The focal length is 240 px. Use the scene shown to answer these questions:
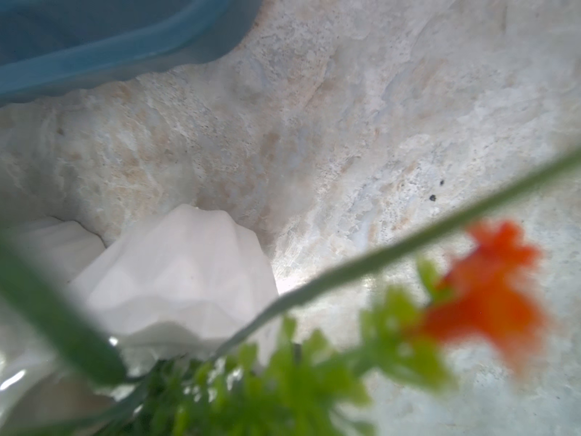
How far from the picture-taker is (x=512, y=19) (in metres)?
0.134

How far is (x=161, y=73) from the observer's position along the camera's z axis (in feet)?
0.489

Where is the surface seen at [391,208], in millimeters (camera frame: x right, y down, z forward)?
(67, -6, 165)

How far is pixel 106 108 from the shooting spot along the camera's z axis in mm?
155

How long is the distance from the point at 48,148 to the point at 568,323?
0.385 m

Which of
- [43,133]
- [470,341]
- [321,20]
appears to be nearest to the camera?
[321,20]

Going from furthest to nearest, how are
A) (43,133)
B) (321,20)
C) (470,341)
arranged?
(470,341) > (43,133) > (321,20)

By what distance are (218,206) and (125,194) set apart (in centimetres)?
6.7

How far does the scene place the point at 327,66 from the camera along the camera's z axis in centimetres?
14.3

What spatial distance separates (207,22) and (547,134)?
0.191m

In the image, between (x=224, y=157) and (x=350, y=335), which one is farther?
(x=350, y=335)

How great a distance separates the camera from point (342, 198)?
164 millimetres

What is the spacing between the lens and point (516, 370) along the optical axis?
19.8 centimetres

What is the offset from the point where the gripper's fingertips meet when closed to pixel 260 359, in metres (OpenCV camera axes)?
(-0.010, 0.005, 0.008)

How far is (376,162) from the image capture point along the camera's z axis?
0.157m

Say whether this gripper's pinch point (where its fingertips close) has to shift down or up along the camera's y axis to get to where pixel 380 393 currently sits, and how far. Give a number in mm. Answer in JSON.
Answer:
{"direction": "down", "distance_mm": 91}

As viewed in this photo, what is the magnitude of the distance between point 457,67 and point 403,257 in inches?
4.41

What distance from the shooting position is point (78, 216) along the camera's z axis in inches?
6.92

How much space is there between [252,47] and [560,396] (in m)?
0.329

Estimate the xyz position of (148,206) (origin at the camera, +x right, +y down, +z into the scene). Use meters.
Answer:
(-0.101, -0.007, 0.171)

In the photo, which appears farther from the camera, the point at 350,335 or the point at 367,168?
the point at 350,335

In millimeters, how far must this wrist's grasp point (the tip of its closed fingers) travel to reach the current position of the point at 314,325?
108

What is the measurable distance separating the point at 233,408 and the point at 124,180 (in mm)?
161

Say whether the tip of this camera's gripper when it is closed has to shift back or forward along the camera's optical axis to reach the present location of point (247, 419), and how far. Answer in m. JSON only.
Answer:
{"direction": "back", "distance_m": 0.026}

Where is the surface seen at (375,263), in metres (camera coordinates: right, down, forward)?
(0.061, 0.031, 0.178)

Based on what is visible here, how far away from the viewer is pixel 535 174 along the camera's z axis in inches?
6.09

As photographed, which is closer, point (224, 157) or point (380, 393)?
point (224, 157)
